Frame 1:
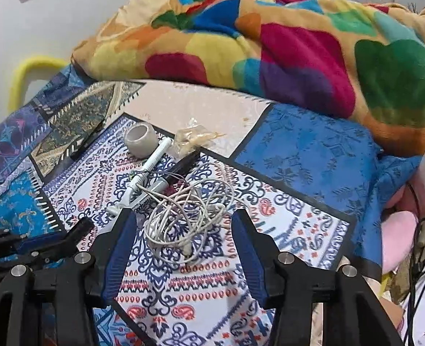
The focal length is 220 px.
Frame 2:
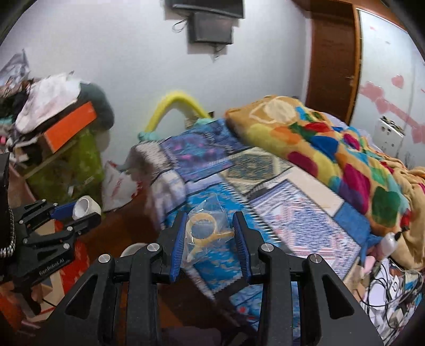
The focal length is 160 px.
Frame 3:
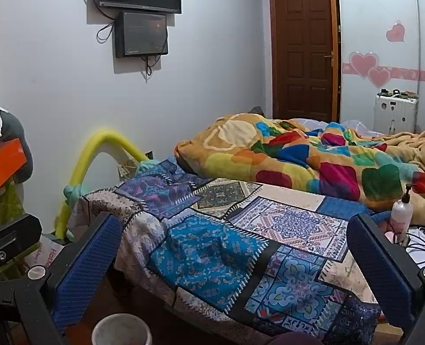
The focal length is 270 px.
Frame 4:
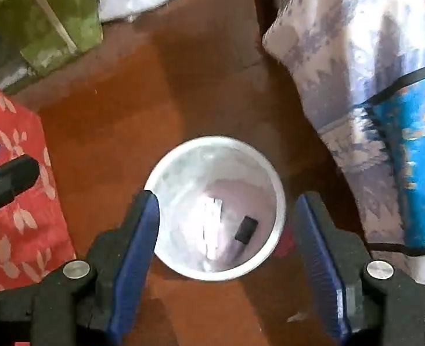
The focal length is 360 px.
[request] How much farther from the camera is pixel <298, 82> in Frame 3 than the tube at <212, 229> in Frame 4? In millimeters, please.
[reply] 2416 mm
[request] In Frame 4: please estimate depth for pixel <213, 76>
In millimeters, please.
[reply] 718 mm
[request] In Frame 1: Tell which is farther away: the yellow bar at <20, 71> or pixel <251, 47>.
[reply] The yellow bar at <20, 71>
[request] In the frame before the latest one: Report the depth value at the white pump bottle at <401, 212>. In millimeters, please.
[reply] 642 mm
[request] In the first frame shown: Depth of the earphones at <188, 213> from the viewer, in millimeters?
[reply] 199 mm
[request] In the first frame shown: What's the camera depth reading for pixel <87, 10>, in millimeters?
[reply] 962 mm
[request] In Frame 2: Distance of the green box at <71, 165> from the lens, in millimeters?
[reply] 570 mm
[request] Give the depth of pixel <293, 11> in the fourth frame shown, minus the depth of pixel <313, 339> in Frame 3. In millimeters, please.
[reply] -122 mm
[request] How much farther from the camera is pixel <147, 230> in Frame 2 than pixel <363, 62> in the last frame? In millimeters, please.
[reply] 652 mm
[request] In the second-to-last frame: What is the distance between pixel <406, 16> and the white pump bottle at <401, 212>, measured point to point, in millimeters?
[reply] 2108 mm
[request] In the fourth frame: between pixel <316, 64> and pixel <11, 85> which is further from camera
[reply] Pixel <11, 85>
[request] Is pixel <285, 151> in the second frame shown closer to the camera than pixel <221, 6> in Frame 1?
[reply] No
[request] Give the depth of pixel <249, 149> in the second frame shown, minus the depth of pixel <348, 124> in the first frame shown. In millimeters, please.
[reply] 397 mm
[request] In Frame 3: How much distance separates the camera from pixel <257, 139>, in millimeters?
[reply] 1180 mm
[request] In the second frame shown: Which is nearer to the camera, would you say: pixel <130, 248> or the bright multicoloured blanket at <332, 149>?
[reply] The bright multicoloured blanket at <332, 149>
